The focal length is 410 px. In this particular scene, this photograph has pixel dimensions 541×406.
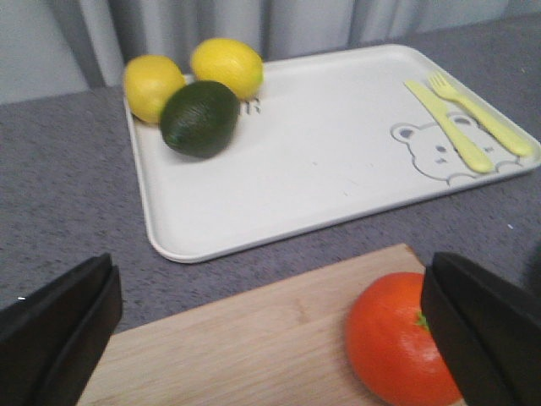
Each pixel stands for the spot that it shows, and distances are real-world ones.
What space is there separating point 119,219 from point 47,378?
0.290 meters

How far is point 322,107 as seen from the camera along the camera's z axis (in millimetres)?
468

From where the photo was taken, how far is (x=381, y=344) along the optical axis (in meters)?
0.214

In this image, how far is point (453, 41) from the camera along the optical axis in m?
0.613

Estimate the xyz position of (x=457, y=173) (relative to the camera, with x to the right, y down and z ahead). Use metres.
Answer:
(0.175, -0.010, 0.391)

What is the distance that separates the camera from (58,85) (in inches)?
18.67

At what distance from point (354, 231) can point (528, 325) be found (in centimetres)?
28.0

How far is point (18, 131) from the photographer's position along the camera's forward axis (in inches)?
16.84

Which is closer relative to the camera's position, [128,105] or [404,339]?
[404,339]

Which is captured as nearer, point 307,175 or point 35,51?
point 307,175

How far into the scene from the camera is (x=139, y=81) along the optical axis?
40.4cm

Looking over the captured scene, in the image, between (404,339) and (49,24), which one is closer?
(404,339)

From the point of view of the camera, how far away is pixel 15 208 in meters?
0.353

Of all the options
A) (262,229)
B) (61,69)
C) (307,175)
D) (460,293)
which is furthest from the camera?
(61,69)

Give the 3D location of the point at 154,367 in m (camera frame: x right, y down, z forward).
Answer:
(-0.069, 0.107, 0.245)

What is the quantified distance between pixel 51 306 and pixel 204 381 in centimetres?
19.2

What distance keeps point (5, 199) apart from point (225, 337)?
239 millimetres

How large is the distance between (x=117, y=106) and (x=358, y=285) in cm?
33.1

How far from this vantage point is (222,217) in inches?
13.65

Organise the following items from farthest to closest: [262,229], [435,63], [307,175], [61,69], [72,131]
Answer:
[435,63] > [61,69] > [72,131] > [307,175] > [262,229]

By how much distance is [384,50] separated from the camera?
56.0 centimetres

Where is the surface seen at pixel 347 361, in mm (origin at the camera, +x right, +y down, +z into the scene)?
(46, 107, 252)

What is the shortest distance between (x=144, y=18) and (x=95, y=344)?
468mm
